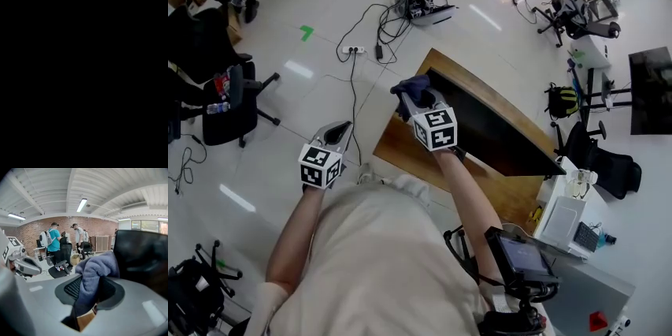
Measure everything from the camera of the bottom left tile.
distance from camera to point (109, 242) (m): 2.5
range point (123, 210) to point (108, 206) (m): 0.9
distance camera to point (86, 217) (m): 3.0
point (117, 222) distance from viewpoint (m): 3.8
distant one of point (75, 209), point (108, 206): point (75, 209)
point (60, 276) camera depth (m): 0.9
